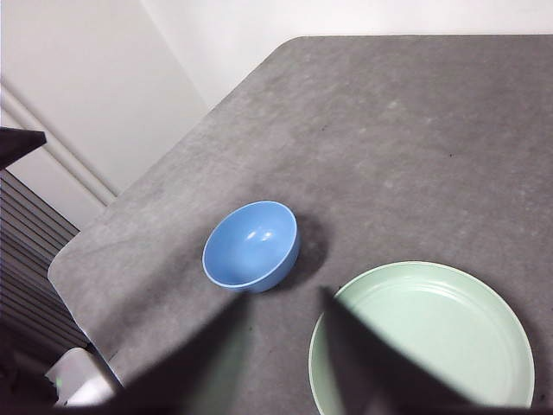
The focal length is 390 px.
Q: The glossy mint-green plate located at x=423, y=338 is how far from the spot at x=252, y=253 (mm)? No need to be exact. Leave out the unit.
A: 251
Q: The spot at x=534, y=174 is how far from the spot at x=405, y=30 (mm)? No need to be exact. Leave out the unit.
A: 450
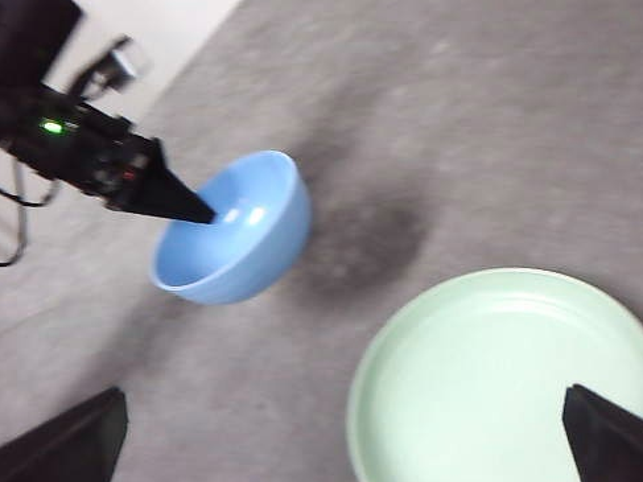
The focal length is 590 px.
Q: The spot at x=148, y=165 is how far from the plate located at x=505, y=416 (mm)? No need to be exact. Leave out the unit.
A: 304
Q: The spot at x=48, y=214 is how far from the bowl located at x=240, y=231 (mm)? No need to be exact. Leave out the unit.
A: 445
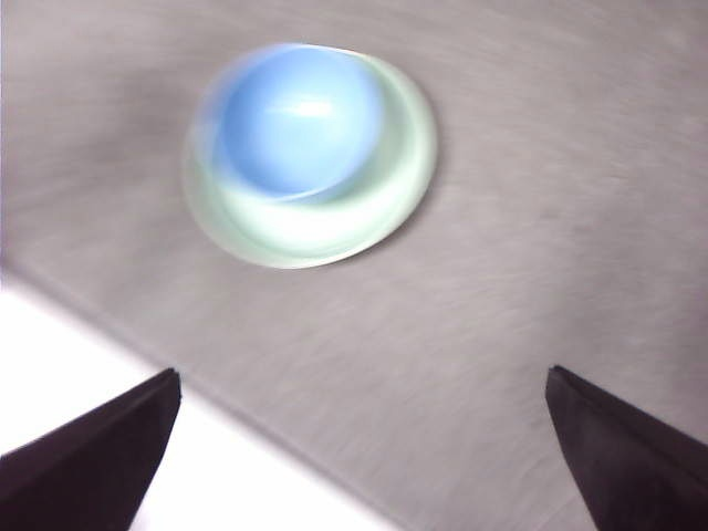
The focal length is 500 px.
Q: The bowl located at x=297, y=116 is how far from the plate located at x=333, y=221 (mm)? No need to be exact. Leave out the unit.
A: 99
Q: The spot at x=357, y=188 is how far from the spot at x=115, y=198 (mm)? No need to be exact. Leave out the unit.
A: 235
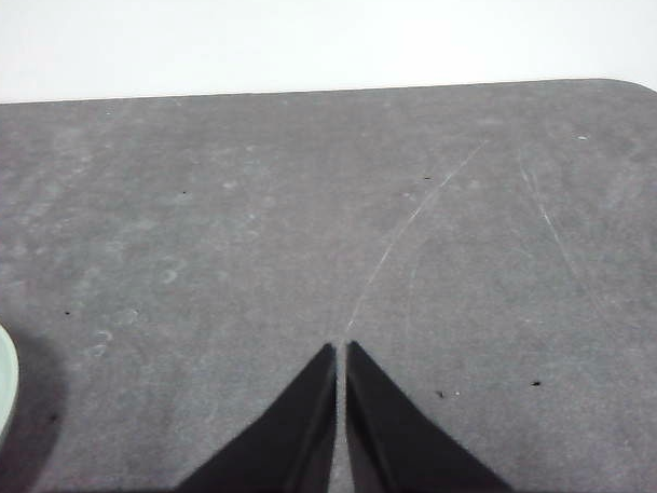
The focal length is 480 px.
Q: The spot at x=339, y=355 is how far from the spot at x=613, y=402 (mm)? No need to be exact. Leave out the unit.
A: 145
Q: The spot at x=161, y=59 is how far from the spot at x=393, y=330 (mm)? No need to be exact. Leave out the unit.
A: 536
